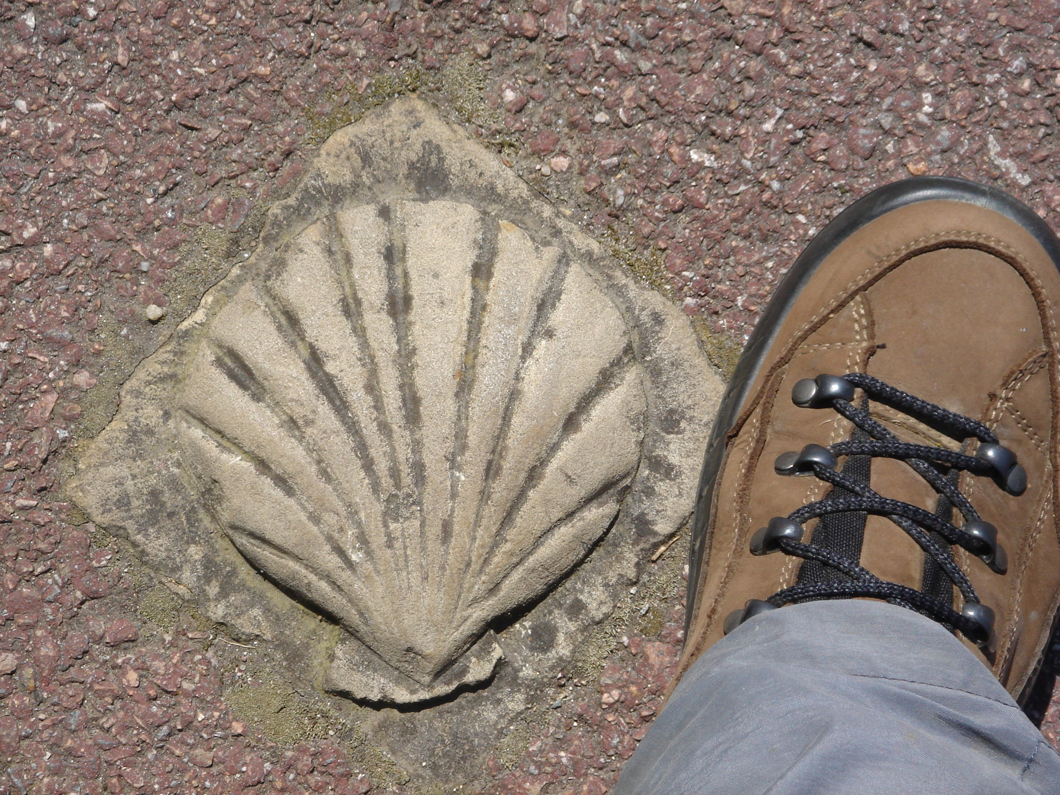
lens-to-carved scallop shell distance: 283 mm
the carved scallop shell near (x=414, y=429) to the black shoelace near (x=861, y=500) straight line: 127 mm
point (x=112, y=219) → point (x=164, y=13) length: 64 mm
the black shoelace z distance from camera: 282 mm
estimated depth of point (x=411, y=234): 290 mm
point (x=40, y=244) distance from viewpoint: 304 mm
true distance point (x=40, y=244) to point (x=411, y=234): 115 mm
